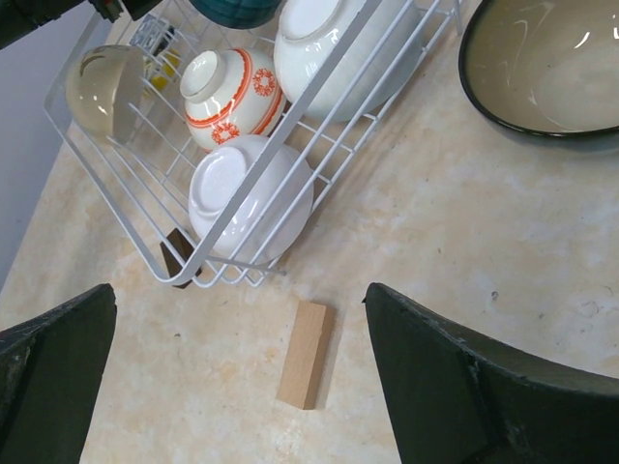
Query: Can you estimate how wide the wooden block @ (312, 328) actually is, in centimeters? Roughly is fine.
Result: 3 cm
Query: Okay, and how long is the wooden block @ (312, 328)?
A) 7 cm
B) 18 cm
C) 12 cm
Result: A)
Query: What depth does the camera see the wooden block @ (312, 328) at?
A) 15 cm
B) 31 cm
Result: B)
